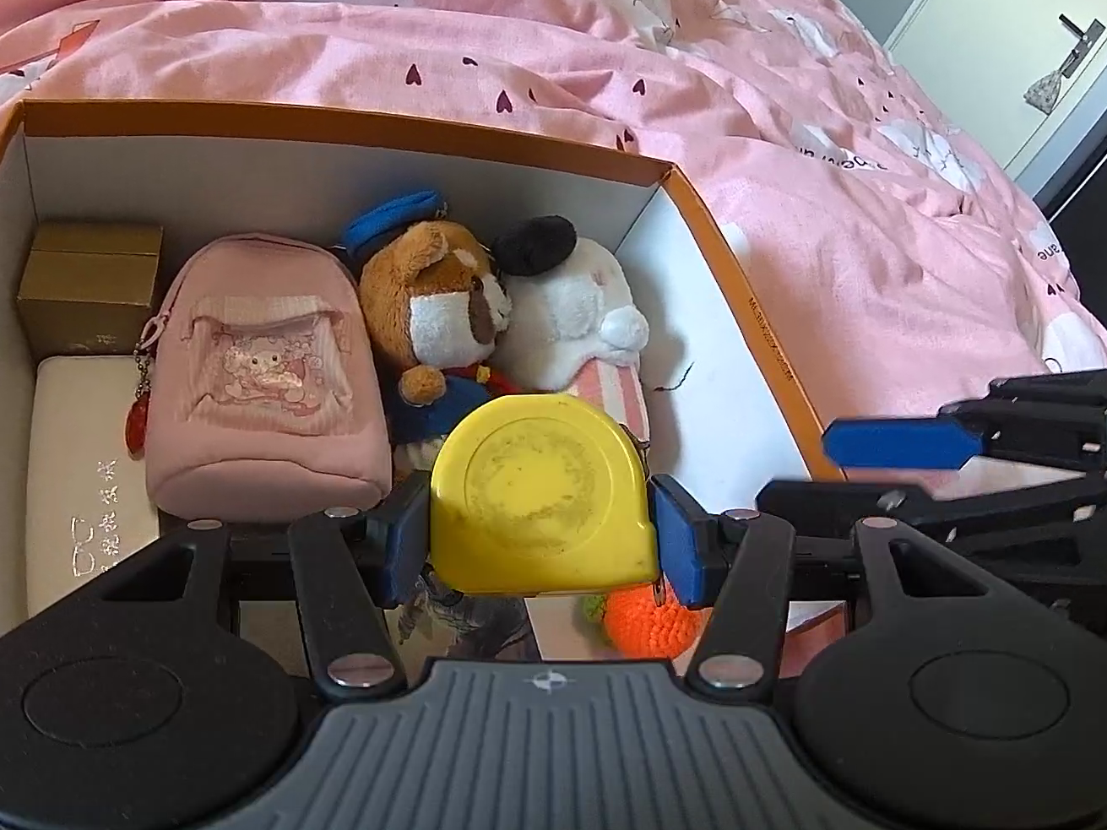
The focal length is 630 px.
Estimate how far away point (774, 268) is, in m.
0.35
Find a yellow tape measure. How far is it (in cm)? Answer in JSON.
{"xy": [542, 499], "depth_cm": 13.7}
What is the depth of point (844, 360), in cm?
33.2
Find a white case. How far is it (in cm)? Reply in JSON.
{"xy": [82, 474], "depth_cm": 18.1}
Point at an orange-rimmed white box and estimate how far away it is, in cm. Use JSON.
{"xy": [749, 313], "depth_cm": 26.0}
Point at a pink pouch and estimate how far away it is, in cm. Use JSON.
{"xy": [268, 381], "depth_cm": 20.8}
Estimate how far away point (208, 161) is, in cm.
21.4
